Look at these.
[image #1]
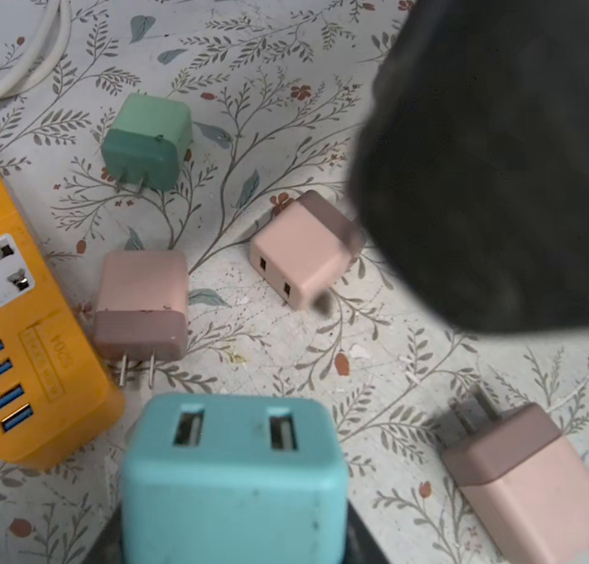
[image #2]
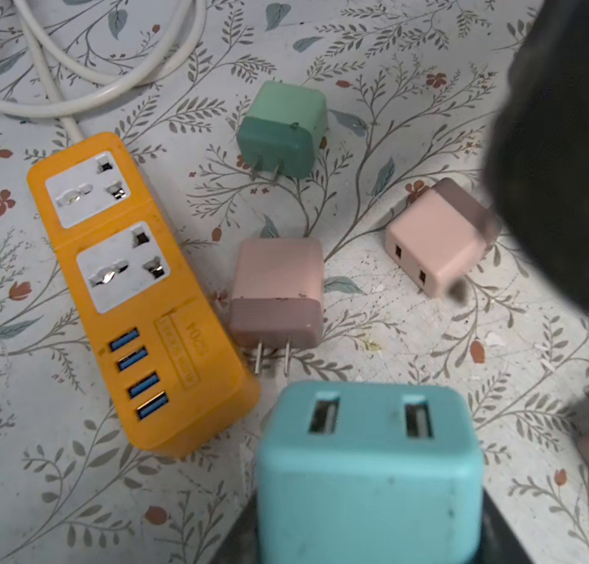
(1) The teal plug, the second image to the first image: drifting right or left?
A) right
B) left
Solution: B) left
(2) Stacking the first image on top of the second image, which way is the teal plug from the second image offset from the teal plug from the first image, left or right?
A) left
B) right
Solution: B) right
